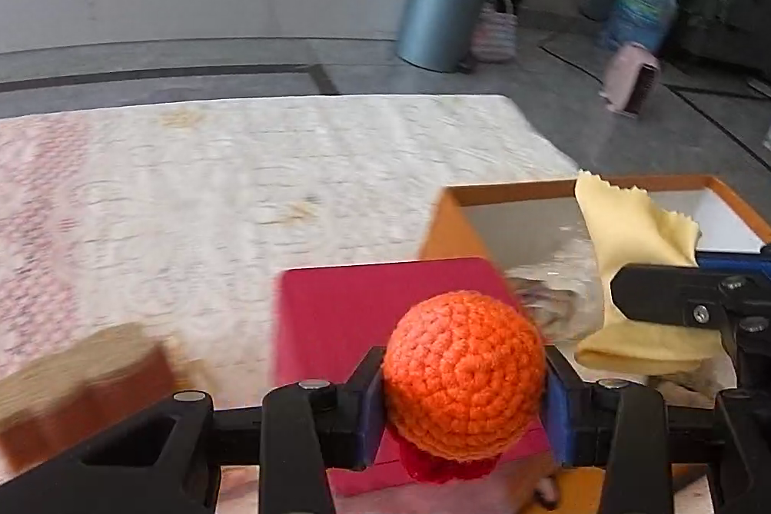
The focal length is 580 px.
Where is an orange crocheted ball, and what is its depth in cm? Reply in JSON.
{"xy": [464, 364], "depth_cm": 11.8}
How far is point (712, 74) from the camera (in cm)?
283.6
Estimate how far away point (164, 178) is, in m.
0.45
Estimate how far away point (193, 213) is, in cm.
43.1
